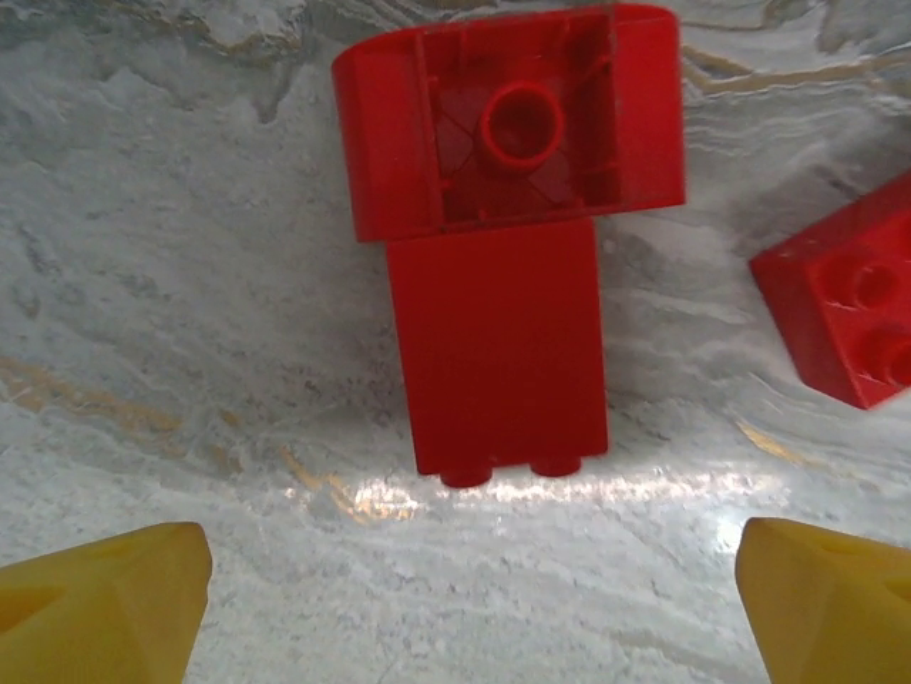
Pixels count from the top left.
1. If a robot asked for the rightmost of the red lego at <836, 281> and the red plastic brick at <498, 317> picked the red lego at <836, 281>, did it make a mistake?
no
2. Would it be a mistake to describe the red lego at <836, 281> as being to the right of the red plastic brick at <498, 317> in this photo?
no
